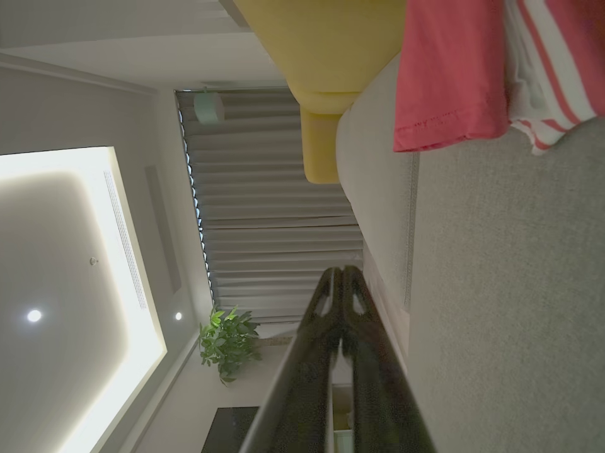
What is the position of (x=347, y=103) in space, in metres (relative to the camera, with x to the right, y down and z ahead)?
(0.251, -0.676, 1.744)

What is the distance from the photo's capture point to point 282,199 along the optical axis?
12.502ft

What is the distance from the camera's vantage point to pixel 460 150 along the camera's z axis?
23.8 centimetres

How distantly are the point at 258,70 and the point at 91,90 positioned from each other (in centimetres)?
137.2

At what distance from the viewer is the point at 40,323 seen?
2142 mm

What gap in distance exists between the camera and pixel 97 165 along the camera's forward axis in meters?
2.76

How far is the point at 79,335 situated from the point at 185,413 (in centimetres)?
123.1

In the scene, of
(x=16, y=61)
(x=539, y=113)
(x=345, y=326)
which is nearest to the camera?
(x=345, y=326)

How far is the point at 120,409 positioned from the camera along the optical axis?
2.65 metres

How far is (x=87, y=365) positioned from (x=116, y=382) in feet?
1.25

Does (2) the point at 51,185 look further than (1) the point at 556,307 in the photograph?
Yes

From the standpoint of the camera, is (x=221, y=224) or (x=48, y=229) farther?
(x=221, y=224)

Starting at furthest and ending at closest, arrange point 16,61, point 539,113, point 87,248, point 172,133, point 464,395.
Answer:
point 172,133, point 87,248, point 16,61, point 464,395, point 539,113

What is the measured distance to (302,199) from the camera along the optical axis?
3785 mm

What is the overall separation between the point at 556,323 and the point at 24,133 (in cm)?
282.1

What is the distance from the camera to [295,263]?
158.31 inches

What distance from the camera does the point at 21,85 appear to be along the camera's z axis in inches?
84.05

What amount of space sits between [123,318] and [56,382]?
2.587 ft

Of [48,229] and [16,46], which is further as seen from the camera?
[48,229]

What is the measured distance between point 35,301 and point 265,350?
2.30 meters

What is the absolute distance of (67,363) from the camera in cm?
232.2

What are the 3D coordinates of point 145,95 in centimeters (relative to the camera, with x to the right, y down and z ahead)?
(-161.2, -135.9, 350.6)

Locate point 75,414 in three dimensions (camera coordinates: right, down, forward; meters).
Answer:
(-1.680, 1.395, 2.319)
